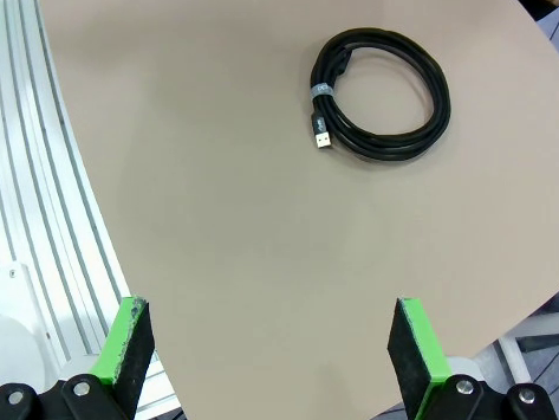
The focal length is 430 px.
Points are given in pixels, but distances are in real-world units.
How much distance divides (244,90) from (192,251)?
6.51 inches

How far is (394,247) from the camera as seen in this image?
375mm

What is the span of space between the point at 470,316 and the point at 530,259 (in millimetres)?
94

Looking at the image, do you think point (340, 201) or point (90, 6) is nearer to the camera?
point (340, 201)

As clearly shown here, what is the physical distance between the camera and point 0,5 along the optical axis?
1.978ft

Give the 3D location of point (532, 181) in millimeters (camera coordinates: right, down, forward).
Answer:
(275, -34, 408)

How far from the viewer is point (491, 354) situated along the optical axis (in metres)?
1.181

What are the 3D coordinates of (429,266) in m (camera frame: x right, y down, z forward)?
(0.138, 0.051, 0.373)

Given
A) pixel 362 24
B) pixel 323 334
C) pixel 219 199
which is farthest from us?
pixel 362 24

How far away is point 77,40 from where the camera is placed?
0.415m

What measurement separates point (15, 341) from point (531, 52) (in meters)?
0.724

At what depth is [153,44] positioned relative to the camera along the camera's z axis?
0.418 meters

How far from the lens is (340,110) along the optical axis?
1.344 ft

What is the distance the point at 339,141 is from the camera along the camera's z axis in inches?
15.69

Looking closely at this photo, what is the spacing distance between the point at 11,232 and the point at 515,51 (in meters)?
0.696

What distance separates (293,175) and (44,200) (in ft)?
1.132

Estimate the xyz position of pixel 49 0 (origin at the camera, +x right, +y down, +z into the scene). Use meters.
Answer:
(-0.281, -0.266, 0.432)

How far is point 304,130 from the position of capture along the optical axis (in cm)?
40.0

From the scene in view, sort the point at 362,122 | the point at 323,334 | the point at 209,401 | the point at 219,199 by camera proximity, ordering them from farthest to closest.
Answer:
1. the point at 362,122
2. the point at 219,199
3. the point at 323,334
4. the point at 209,401

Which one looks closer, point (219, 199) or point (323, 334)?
point (323, 334)

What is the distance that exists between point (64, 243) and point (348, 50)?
0.407 meters

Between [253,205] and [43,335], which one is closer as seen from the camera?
[253,205]

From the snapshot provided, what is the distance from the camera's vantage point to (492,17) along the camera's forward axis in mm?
473
